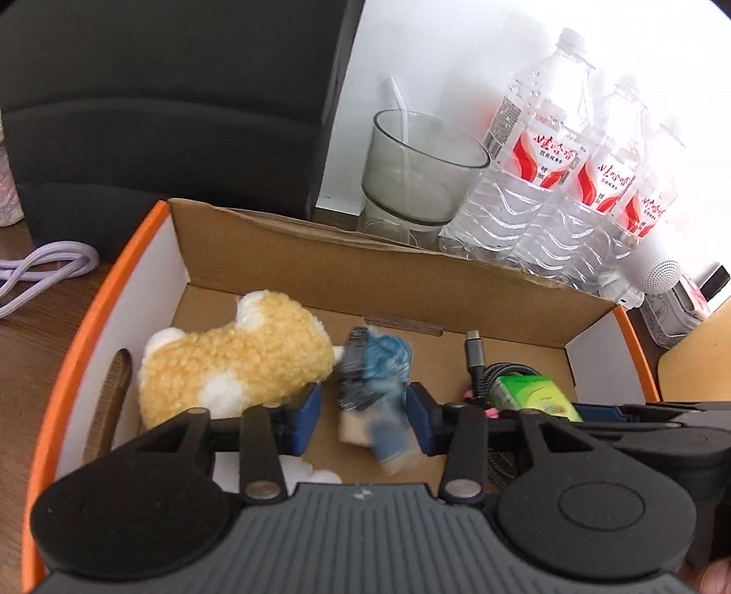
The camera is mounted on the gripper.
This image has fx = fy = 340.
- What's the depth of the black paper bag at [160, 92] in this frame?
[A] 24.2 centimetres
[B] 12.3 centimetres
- [B] 12.3 centimetres
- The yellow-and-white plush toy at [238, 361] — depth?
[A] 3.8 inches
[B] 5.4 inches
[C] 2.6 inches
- [B] 5.4 inches
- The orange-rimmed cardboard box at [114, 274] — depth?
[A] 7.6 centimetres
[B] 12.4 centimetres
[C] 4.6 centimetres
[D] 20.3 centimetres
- [B] 12.4 centimetres
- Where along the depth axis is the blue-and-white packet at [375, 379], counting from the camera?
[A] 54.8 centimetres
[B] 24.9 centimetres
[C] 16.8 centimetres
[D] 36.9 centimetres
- [C] 16.8 centimetres
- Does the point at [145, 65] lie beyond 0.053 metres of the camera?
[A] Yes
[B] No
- [A] Yes
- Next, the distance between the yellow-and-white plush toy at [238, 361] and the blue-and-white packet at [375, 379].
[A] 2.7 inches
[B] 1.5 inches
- [A] 2.7 inches
